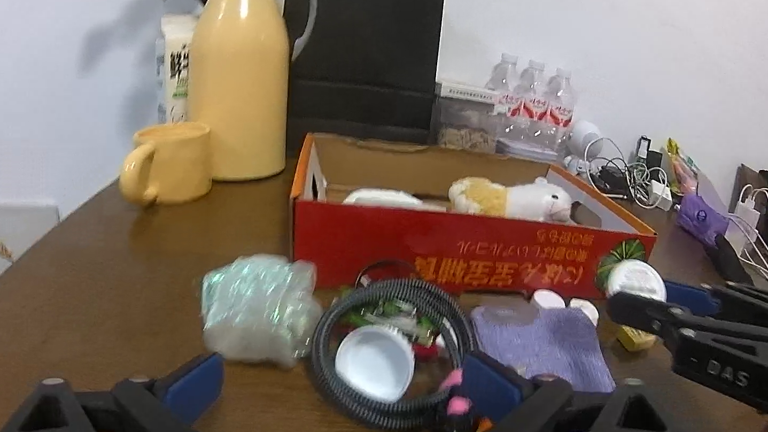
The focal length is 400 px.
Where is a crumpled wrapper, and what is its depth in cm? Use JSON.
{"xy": [255, 314], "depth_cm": 19.9}
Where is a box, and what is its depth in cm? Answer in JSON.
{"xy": [453, 247], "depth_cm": 28.1}
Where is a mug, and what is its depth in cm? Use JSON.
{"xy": [175, 170], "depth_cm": 41.5}
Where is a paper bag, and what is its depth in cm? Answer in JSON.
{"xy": [367, 60], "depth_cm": 58.1}
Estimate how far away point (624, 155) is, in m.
0.76
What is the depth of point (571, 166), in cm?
72.9
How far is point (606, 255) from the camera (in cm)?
29.0
